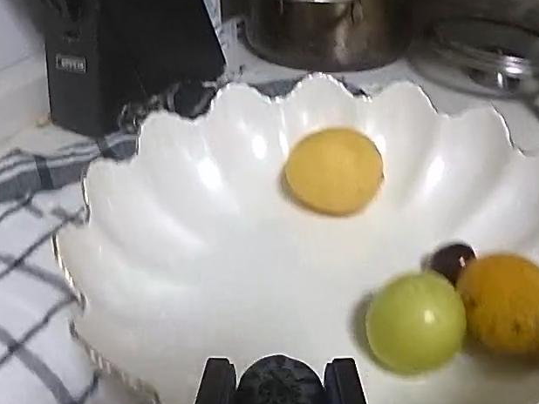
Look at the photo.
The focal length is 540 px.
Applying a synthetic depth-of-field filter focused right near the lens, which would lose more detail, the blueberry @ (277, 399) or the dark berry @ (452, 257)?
The dark berry.
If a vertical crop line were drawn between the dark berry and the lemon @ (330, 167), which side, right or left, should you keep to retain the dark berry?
Right.
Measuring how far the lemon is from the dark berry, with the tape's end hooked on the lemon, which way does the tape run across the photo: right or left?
Right.
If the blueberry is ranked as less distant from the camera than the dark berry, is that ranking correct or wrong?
Correct.
